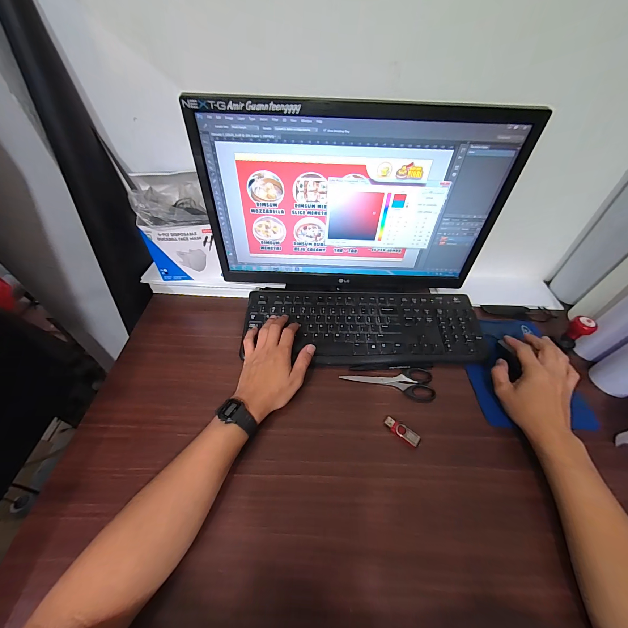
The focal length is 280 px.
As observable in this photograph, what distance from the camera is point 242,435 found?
0.37 metres

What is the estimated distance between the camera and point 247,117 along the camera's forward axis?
33.4 cm

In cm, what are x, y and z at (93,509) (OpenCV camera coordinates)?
(-27.7, 24.5, 34.7)

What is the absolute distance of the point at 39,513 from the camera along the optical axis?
330 millimetres

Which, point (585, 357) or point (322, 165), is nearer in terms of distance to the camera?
point (322, 165)

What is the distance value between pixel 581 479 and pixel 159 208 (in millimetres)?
684

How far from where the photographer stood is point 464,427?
0.43m

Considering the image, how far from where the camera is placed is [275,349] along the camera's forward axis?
43.5 centimetres

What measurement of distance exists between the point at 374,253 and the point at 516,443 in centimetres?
35.5

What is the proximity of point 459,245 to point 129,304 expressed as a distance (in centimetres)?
68.3

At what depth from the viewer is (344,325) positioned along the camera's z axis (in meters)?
0.51

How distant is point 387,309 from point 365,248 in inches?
5.43

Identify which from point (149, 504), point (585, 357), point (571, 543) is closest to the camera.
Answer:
point (149, 504)

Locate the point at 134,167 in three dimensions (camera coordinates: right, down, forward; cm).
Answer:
(-31.3, -25.5, 48.0)

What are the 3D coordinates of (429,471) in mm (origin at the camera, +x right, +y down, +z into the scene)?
(164, 223, 392)

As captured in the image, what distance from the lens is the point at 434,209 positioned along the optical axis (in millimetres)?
414

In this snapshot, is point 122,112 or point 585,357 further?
point 585,357

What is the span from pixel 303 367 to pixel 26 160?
53.2 cm

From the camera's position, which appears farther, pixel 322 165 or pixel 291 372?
pixel 291 372

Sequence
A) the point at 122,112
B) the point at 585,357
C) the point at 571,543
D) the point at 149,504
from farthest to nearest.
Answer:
1. the point at 585,357
2. the point at 122,112
3. the point at 571,543
4. the point at 149,504

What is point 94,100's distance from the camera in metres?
0.42

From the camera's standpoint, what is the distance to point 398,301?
549 mm

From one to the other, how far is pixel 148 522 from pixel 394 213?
1.580 feet
